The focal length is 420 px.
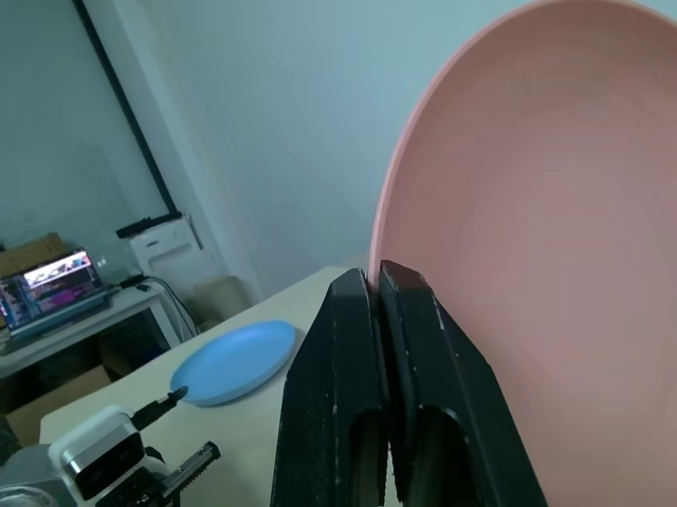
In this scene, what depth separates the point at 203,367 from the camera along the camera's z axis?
65.9 cm

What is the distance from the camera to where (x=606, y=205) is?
14.1 centimetres

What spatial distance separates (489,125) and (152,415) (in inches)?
10.94

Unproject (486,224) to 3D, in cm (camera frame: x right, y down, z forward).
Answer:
(4.6, -0.9, 12.4)

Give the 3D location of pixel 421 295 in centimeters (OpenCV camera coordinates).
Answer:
(1.6, 0.8, 7.7)

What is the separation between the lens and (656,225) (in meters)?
0.143

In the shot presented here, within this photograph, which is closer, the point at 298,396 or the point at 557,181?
the point at 298,396

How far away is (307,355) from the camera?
68mm

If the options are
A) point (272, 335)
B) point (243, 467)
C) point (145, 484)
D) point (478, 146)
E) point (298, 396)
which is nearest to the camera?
point (298, 396)

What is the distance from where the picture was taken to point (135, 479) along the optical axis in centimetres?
27.5

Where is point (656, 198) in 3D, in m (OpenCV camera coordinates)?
(0.114, -0.019, 0.145)

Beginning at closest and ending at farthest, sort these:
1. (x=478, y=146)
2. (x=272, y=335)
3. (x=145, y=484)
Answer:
(x=478, y=146)
(x=145, y=484)
(x=272, y=335)

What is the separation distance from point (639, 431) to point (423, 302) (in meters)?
0.110

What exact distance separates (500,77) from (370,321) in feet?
0.288

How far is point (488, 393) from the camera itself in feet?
0.204

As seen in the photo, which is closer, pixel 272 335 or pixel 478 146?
pixel 478 146

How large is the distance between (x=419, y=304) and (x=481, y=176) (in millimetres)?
65

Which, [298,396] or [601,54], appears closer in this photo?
[298,396]

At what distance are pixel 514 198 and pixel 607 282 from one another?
44mm

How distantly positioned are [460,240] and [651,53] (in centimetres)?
9.3

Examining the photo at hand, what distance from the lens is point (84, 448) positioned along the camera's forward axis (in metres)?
0.243

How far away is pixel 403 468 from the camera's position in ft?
0.212

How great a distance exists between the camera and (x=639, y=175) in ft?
0.476
